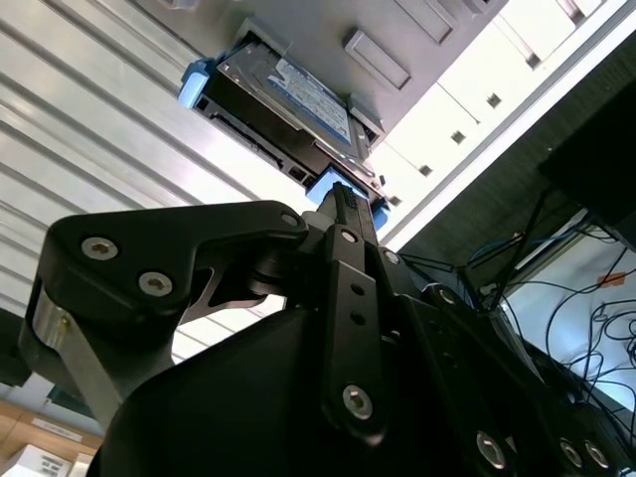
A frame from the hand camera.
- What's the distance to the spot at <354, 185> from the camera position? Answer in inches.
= 7.7
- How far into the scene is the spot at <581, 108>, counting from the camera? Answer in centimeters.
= 111.9
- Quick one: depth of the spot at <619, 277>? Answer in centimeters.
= 127.1
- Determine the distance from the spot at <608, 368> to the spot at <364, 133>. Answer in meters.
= 1.720
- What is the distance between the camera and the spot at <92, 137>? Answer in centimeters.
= 34.2
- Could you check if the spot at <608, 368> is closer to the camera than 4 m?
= yes
